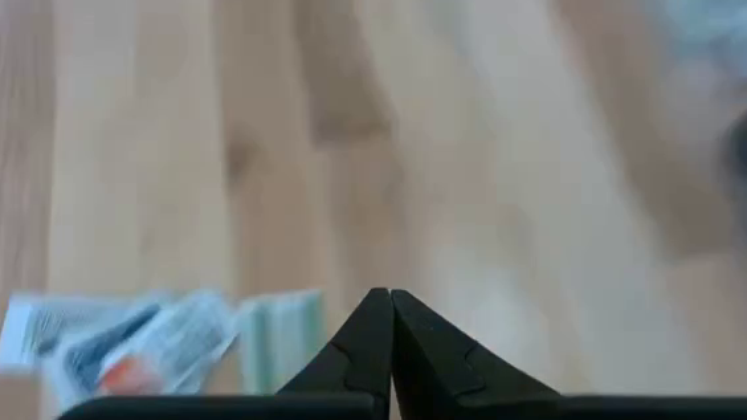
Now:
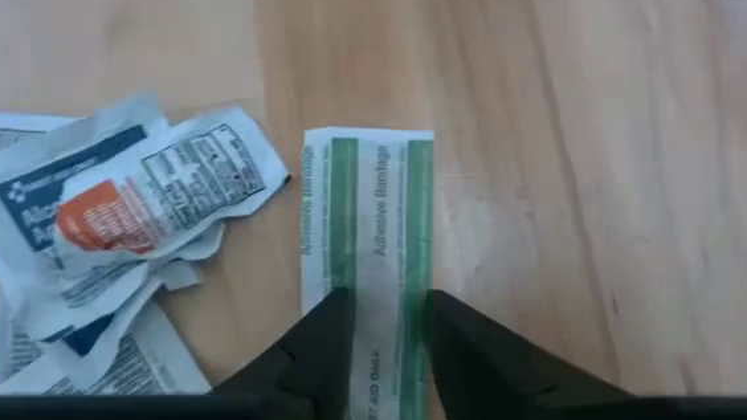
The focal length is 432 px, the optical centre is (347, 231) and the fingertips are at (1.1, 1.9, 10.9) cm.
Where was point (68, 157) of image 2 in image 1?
[109, 329]
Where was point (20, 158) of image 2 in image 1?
[82, 330]
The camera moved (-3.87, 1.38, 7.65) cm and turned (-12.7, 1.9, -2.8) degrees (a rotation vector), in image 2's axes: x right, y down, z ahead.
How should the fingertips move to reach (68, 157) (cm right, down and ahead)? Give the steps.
Match in image 1: (109, 329)
Lens distortion: small
Without the rotation = (109, 329) rotated by (12.7, -1.9, 2.8) degrees = (93, 221)
Parallax in y = 221 − 157 = 64 px
Pixels from centre = 221 − 231 = -10 px
Depth = (focal length × move down − pixels from centre × move ahead) / parallax = (432 × 1.38 − (-10) × 7.65) / 64 = (596.16 − (-76.5)) / 64 = 672.66 / 64 = 10.5 cm
Right of the camera = (x − centre x) × depth / focal length = (68 − 347) × 10.5 / 432 = -6.8 cm
Down from the camera = (y − centre y) × depth / focal length = (157 − 231) × 10.5 / 432 = -1.8 cm
From the fingertips = (right, down, depth) − fingertips = (-6.8, -1.8, 10.5) − (1.1, 1.9, 10.9) = (-7.9, -3.7, -0.4) cm
Between the fingers? no
